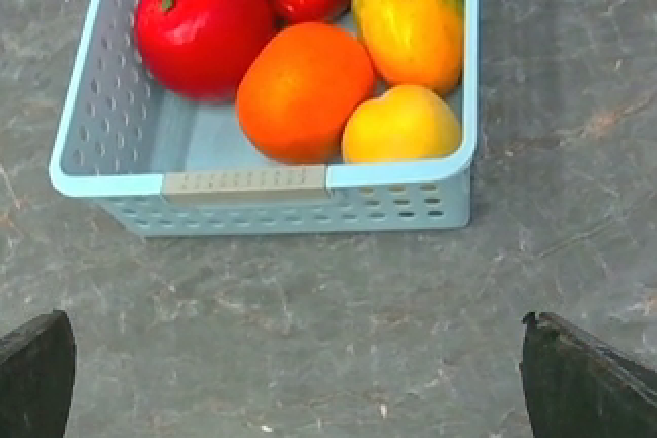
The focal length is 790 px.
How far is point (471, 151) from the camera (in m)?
0.335
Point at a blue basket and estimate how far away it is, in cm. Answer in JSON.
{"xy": [264, 181], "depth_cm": 35.5}
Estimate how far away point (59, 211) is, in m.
0.488
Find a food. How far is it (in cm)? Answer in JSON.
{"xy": [305, 69], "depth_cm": 39.7}
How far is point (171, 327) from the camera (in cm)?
43.3
